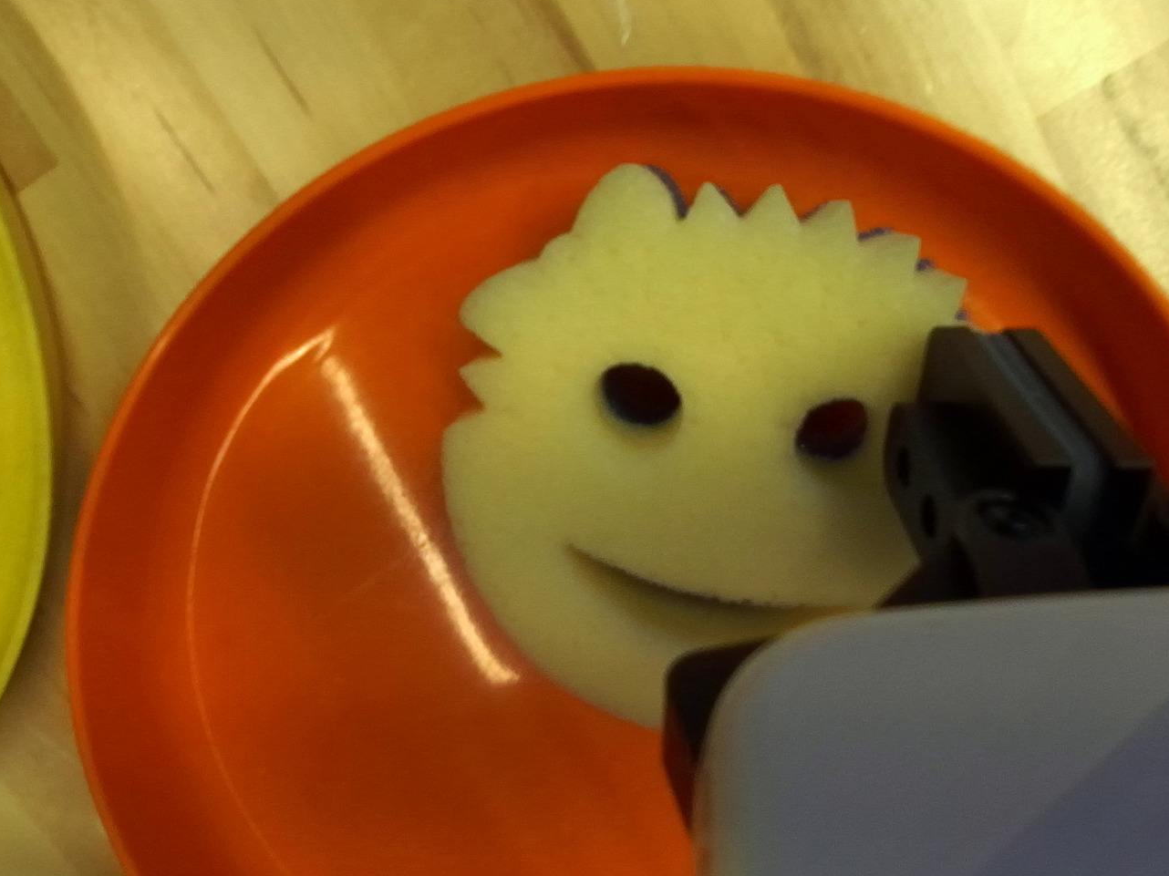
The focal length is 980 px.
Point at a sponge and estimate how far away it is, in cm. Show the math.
Position in the image: (594, 494)
Edge pixels: (631, 719), (733, 206)
Span in the image = sqrt((733 - 631)**2 + (719 - 206)**2) = 523 px
True span ~ 9.9 cm
Distance = focal length * true span / span in the image = 980 * 9.9 / 523 = 18.6 cm
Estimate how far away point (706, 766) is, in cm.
8.0
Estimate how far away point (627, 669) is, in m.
0.186
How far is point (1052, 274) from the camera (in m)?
0.195
